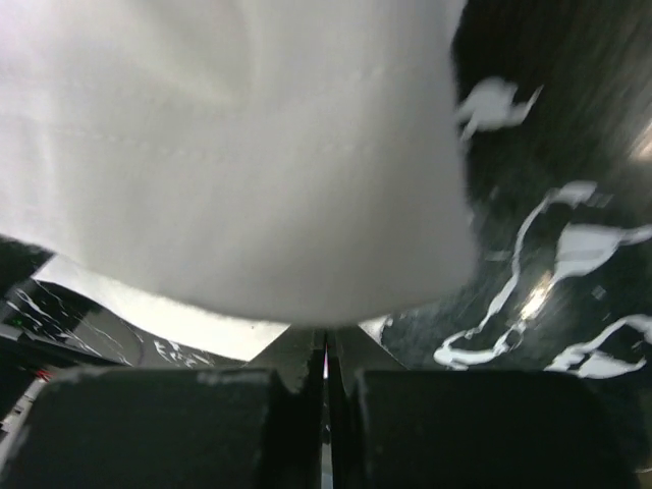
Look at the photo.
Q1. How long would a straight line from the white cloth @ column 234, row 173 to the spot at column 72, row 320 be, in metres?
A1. 0.262

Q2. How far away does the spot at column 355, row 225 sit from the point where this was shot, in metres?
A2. 0.110

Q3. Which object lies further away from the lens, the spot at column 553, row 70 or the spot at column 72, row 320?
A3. spot at column 72, row 320

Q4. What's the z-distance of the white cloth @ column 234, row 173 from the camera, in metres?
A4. 0.106

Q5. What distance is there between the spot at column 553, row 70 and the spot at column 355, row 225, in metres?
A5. 0.057

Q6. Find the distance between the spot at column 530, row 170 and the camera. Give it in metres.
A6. 0.089

